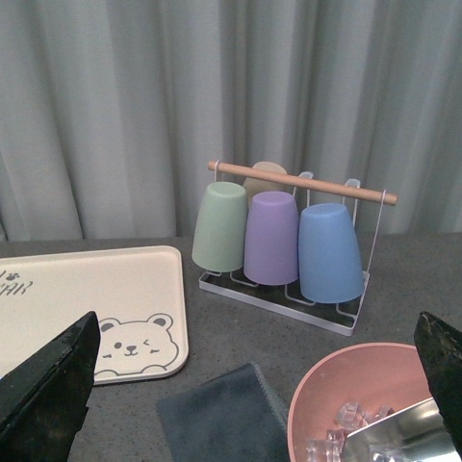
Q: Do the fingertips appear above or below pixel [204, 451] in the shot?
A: above
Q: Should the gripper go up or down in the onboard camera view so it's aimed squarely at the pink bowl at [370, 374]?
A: down
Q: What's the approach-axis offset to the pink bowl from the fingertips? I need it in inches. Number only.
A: 6.9
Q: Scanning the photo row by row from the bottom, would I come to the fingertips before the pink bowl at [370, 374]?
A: no
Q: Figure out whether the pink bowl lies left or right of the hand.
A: right
